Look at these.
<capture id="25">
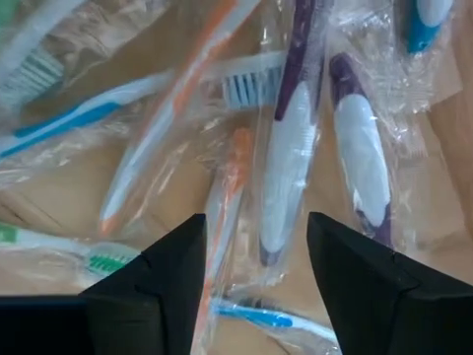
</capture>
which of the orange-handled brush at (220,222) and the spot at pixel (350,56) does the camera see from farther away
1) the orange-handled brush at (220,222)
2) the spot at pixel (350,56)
1) the orange-handled brush at (220,222)
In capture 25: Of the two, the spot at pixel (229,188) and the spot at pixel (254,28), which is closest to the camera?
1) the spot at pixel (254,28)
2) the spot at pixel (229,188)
1) the spot at pixel (254,28)
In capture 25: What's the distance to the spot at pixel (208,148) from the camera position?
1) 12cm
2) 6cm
1) 12cm
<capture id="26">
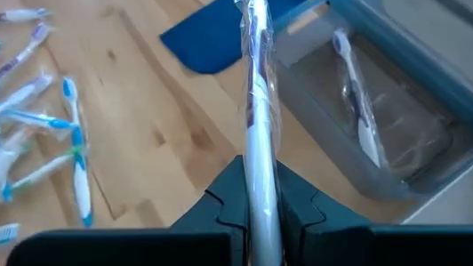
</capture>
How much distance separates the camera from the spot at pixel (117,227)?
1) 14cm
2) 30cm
2) 30cm
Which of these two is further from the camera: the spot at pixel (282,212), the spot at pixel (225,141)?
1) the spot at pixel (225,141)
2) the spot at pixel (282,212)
1) the spot at pixel (225,141)
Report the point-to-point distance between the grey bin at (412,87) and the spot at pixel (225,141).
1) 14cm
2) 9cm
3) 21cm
3) 21cm
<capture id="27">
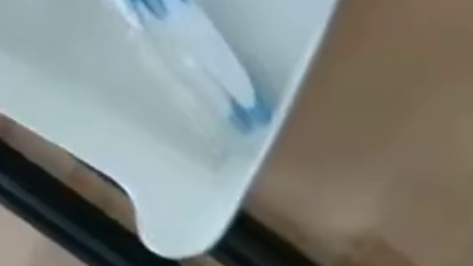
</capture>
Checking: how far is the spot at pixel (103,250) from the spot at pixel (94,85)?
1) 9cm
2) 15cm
1) 9cm
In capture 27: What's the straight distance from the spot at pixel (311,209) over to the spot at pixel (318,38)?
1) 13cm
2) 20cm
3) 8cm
3) 8cm
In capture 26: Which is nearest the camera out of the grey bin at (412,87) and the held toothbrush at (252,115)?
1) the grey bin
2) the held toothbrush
2) the held toothbrush
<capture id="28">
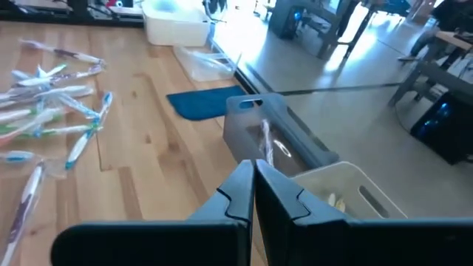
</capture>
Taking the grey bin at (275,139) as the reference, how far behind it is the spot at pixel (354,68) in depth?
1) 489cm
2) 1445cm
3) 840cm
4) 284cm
4) 284cm
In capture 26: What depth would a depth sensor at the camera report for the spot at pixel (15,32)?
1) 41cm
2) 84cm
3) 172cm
1) 41cm
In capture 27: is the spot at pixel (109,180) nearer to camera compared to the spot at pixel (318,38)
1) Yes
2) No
2) No
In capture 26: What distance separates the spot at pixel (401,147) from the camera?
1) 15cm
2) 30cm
2) 30cm
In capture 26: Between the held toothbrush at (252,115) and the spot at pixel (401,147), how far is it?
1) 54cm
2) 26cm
2) 26cm
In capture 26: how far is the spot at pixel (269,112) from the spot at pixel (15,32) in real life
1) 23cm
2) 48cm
2) 48cm
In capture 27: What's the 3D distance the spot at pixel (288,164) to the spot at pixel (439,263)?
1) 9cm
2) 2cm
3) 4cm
1) 9cm
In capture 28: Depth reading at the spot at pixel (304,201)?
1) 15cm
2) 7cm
2) 7cm
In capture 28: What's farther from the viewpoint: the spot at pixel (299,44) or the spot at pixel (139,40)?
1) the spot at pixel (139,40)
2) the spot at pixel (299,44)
2) the spot at pixel (299,44)
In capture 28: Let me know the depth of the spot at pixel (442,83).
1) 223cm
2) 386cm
1) 223cm
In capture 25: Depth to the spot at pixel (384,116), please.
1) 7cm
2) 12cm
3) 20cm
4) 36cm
2) 12cm
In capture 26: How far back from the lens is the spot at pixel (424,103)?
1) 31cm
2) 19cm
1) 31cm
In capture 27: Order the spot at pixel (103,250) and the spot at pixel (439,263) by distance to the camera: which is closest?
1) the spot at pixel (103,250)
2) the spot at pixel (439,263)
2) the spot at pixel (439,263)
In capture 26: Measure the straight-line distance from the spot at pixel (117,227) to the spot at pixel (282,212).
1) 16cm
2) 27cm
2) 27cm
